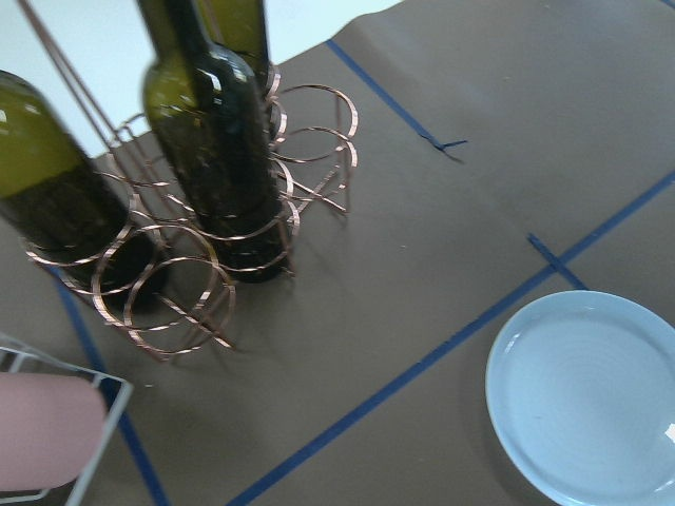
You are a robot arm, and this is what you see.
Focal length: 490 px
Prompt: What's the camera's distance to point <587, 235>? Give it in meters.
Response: The depth is 0.483 meters.

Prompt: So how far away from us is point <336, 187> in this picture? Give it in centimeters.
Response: I'd say 51.6 centimeters.

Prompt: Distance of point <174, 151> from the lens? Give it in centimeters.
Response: 32.1 centimeters, roughly.

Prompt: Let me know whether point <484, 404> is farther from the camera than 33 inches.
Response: No.

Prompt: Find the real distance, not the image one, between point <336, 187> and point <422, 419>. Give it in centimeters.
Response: 24.5 centimeters or so.

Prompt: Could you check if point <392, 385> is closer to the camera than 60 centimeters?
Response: Yes.

